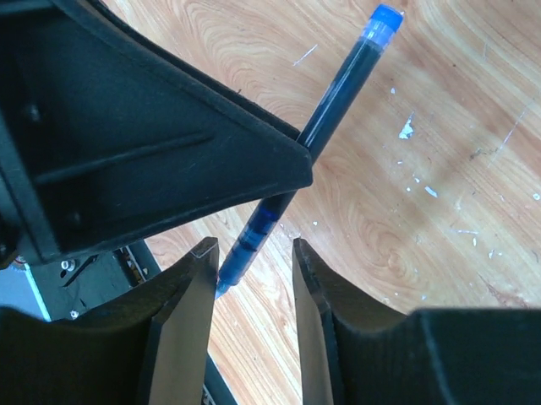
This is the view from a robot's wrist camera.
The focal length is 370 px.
In this image, is the blue pen less than 5.7 centimeters from the tips of the fingers? Format: JSON -> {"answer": false}
